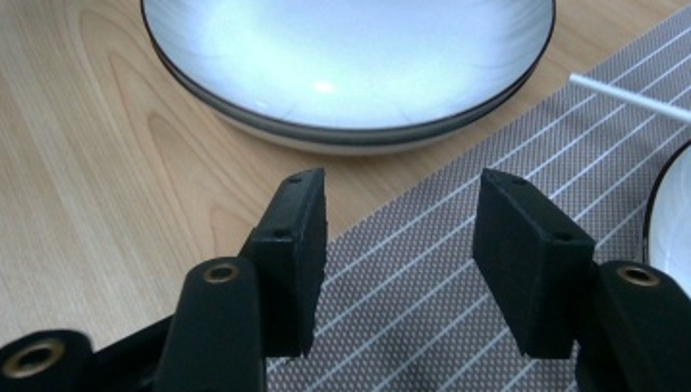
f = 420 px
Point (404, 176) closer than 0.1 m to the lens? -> nope
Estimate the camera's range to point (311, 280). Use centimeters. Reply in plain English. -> Point (311, 280) lies at roughly 8.5 cm from the camera.
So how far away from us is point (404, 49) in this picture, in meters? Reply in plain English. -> Point (404, 49) lies at roughly 0.199 m from the camera.
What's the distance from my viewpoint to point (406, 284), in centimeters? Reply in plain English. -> The camera sees point (406, 284) at a depth of 15.3 cm.
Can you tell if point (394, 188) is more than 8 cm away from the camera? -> yep
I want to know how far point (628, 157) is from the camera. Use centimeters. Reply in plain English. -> Along the camera's viewing axis, point (628, 157) is 18.2 cm out.
